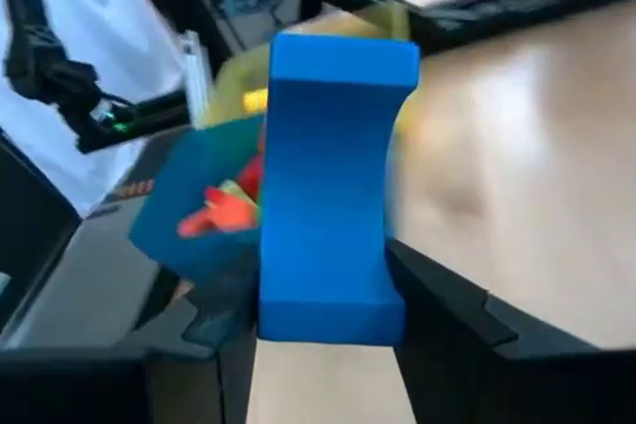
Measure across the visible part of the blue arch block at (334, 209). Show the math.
Physical span ≈ 6.0 cm
Opposite edges: (327, 344), (345, 36)
Apparent span = √((345 − 327)² + (344 − 36)²) = 309 px
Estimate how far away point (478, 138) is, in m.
0.31
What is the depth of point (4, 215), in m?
1.95
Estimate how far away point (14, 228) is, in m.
1.99
